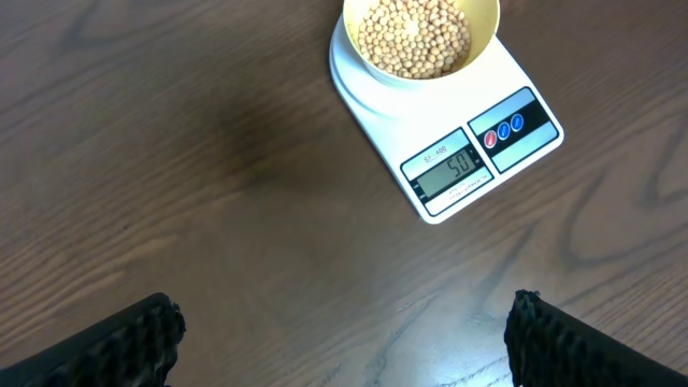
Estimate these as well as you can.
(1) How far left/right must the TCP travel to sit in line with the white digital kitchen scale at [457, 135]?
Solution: 9.9 centimeters to the right.
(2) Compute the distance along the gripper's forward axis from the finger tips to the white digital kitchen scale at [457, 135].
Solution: Roughly 23.3 centimeters.
